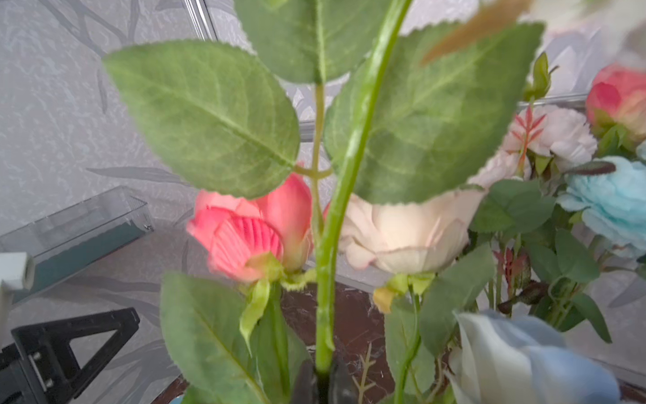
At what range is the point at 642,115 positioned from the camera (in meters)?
0.252

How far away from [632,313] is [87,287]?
3.041 ft

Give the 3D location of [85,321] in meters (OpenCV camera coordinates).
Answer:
(-0.199, 0.094, 0.251)

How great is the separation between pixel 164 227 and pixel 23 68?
13.87 inches

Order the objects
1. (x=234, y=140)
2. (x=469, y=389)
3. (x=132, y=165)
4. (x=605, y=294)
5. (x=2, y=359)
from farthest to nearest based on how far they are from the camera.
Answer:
(x=132, y=165), (x=605, y=294), (x=2, y=359), (x=469, y=389), (x=234, y=140)

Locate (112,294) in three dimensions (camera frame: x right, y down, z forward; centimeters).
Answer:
(-43.6, 17.8, 62.3)

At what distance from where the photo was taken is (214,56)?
0.072 meters

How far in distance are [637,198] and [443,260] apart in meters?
0.160

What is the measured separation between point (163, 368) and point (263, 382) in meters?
0.725

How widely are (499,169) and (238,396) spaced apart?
242 millimetres

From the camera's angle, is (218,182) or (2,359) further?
(2,359)

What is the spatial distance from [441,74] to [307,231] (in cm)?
10.5

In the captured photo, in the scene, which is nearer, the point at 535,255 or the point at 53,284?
the point at 535,255

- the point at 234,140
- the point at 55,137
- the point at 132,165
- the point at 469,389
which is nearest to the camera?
the point at 234,140

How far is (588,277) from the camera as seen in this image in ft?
0.751

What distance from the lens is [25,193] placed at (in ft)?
1.682

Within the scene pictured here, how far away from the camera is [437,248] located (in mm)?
146

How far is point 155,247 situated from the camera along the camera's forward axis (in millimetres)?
677

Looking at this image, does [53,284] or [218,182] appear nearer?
[218,182]

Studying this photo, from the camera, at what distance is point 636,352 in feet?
1.500

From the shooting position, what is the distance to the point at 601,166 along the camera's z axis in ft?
0.725

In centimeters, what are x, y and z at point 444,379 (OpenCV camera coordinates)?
(6.4, 8.6, 15.8)

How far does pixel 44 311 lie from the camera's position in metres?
0.544
